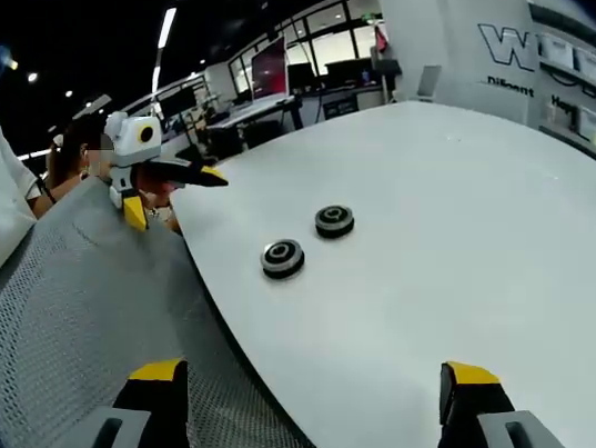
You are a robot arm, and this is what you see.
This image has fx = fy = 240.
**depth of pixel (239, 89)**
Approx. 470.9 cm.

**Quick one: pixel (286, 347) or pixel (470, 375), which is farther out from the camera?**
Pixel (286, 347).

**As seen in the photo, which lies farther from the camera: pixel (213, 262) or pixel (321, 132)?**
Pixel (321, 132).

**How far is pixel (192, 107) from me, looking through this camera?**
Approx. 318.0 cm.

